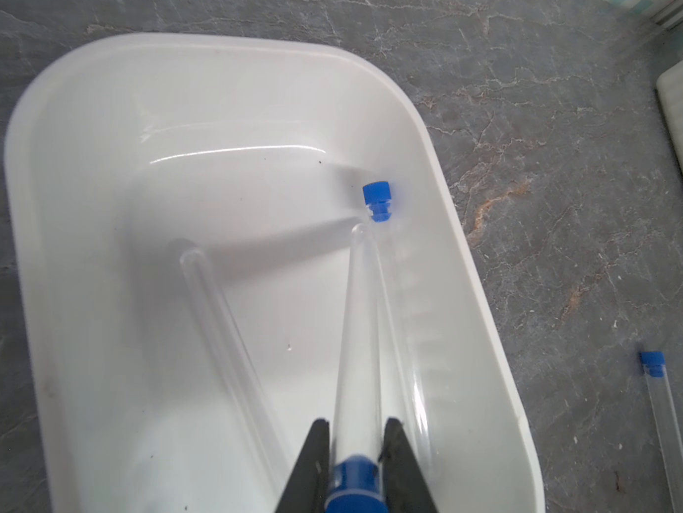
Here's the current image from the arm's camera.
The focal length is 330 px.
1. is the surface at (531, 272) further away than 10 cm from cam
Yes.
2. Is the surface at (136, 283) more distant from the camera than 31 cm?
No.
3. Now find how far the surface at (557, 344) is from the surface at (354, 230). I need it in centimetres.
Roughly 18.8 cm.
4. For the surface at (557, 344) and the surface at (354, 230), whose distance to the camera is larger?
The surface at (557, 344).
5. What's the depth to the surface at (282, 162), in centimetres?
Roughly 19.6 cm.
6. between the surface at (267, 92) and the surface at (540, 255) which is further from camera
The surface at (540, 255).
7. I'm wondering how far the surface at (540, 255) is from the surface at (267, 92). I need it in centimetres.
Roughly 24.5 cm.
